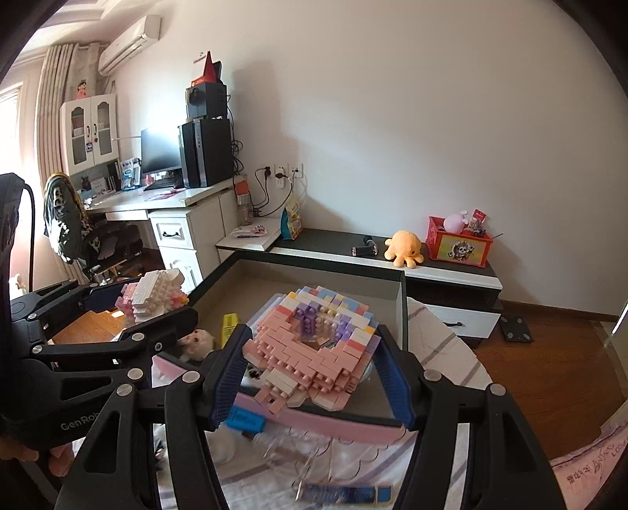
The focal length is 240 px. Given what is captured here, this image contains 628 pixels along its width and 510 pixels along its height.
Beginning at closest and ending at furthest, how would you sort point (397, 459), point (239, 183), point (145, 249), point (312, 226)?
point (397, 459), point (239, 183), point (312, 226), point (145, 249)

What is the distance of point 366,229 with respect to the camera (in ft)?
4.408

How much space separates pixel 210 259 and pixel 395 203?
1029 millimetres

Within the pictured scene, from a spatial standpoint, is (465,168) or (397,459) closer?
(397,459)

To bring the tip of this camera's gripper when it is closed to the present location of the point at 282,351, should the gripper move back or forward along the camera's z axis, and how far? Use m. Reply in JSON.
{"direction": "back", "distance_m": 0.035}

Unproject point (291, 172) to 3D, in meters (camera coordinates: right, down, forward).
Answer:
(-0.102, -0.550, 1.297)

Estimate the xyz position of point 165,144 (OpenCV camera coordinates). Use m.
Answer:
(-0.950, -0.816, 1.233)

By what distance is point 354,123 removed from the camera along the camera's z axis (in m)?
1.075

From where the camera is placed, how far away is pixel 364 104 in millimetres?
1009

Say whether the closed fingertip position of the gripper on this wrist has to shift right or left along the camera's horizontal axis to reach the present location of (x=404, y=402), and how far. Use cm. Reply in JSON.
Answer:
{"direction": "right", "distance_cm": 3.0}

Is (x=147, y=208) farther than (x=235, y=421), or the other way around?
(x=147, y=208)

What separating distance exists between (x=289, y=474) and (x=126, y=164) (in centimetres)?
240.9

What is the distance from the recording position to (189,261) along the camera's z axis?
111.5 cm

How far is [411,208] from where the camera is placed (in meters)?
1.206

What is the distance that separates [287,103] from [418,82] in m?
0.714

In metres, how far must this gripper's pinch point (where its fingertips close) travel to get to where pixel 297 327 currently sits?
0.019

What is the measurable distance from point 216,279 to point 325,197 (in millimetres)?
1077

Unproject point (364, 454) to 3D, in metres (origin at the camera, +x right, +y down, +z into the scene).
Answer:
(0.052, 0.172, 0.172)

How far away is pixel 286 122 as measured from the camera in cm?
115.6

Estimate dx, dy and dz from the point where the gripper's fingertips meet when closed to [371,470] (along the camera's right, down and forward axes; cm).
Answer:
(5.5, 14.5, 2.7)

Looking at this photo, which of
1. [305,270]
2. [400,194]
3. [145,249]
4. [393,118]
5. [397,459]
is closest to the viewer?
[397,459]

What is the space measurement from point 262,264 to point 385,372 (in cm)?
33.2

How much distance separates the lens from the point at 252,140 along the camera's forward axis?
125.4cm

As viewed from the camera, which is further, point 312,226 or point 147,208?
point 312,226

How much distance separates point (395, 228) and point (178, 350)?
126.8cm

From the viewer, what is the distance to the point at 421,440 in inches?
1.85

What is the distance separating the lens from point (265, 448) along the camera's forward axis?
7.08 inches
